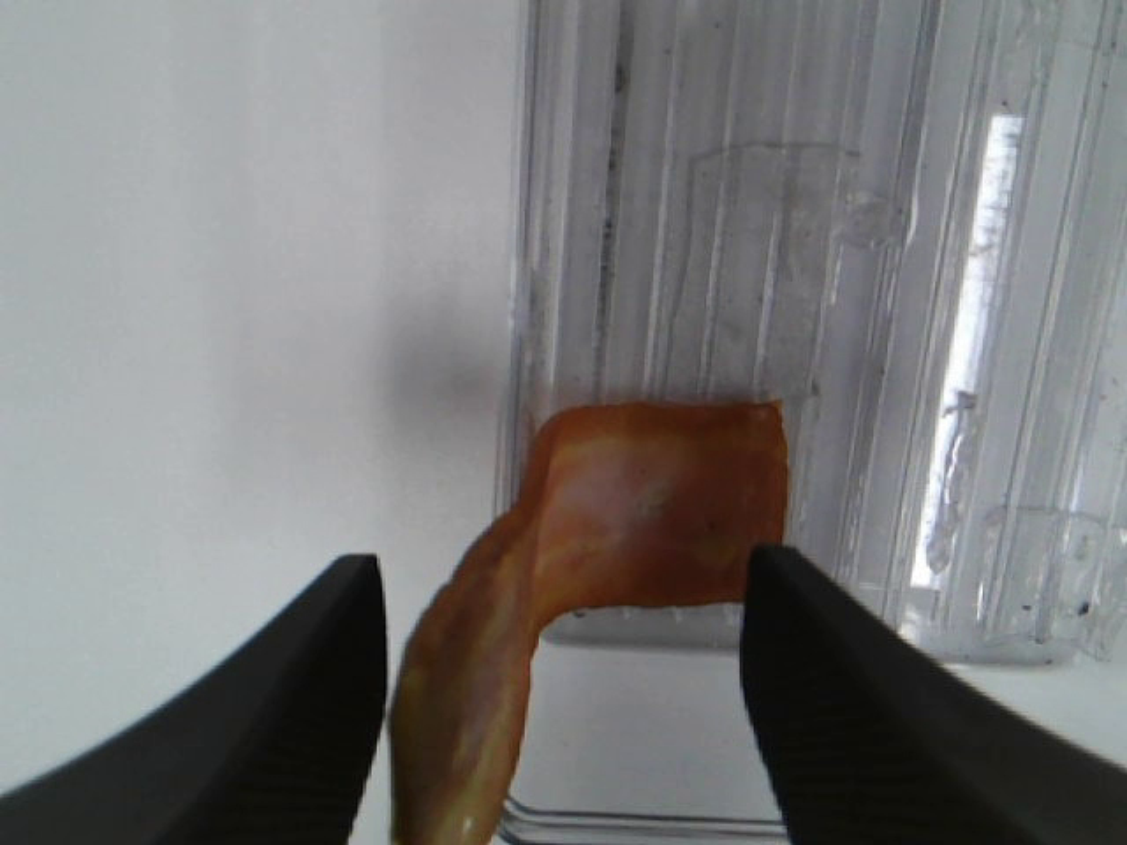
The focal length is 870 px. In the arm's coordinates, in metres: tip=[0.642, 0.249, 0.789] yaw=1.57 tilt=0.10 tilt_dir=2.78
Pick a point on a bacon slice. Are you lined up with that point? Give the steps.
Bacon slice: at (643, 509)
Going straight down, the gripper lands at: (547, 485)
Offset right in the image ≈ 0.020 m
Offset up in the image ≈ -0.008 m
Image right, in the arm's axes = (cos(yaw), sin(yaw)) = (cos(1.57), sin(1.57)) = (0.001, 1.000)
Image up, in the arm's axes = (-sin(yaw), cos(yaw)) = (-1.000, 0.001)
Move = offset right * image right + offset up * image up = 0.020 * (0.001, 1.000) + (-0.008) * (-1.000, 0.001) = (0.008, 0.020) m
Target = tip + move = (0.642, 0.249) + (0.008, 0.020) = (0.650, 0.269) m
Length of the move = sqrt(0.008^2 + 0.020^2) = 0.022 m
Lined up (within 0.02 m)? 0.022 >= 0.02, so no
